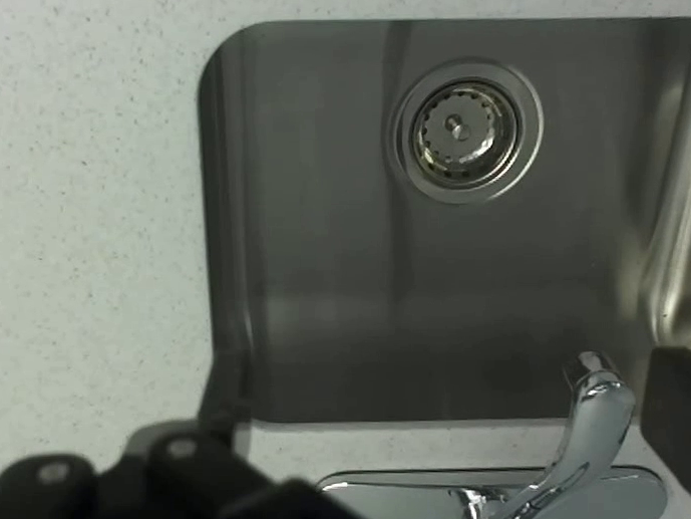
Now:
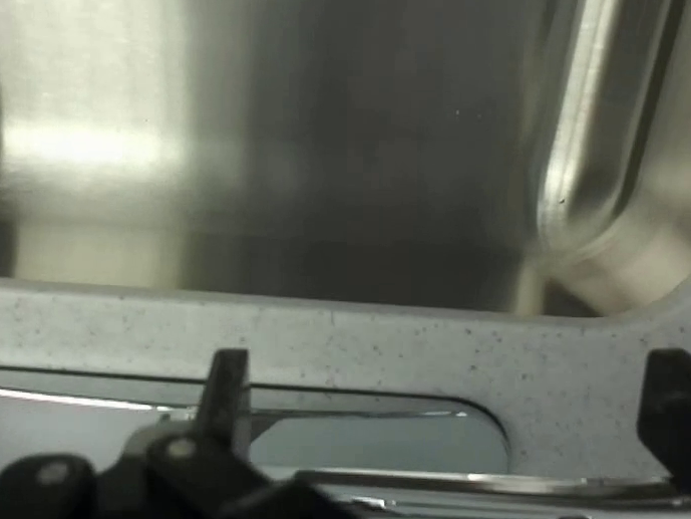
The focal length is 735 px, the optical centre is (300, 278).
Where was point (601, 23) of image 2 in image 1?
[688, 217]
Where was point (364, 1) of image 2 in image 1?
[533, 207]
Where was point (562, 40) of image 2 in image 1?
[662, 225]
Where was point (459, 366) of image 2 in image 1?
[636, 450]
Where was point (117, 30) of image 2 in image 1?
[375, 237]
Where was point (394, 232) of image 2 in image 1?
[555, 344]
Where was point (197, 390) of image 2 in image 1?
[488, 474]
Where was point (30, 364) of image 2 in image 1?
[394, 468]
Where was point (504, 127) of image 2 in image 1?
[625, 275]
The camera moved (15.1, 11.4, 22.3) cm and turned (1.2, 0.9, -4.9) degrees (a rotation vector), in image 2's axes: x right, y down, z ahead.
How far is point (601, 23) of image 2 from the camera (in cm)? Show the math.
Match in image 1: (688, 217)
Lens distortion: small
Corrected for the turn = (688, 217) rotated by (-1.2, -0.9, 4.9) degrees = (676, 265)
Parallax in y = 265 - 23 = 242 px
Pixels from centre = 265 - 278 = -13 px
Depth = (focal length * move down - pixels from centre * move ahead) / parallax = (735 * 11.4 - (-13) * 22.3) / 242 = (8379 - (-289.9)) / 242 = 8668.9 / 242 = 35.8 cm
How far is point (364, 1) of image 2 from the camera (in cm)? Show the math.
Match in image 1: (533, 207)
Lens distortion: small
Corrected for the turn = (533, 207) rotated by (-1.2, -0.9, 4.9) degrees = (525, 242)
Parallax in y = 242 - 1 = 241 px
Pixels from centre = 242 - 278 = -36 px
Depth = (focal length * move down - pixels from centre * move ahead) / parallax = (735 * 11.4 - (-36) * 22.3) / 241 = (8379 - (-802.8)) / 241 = 9181.8 / 241 = 38.1 cm
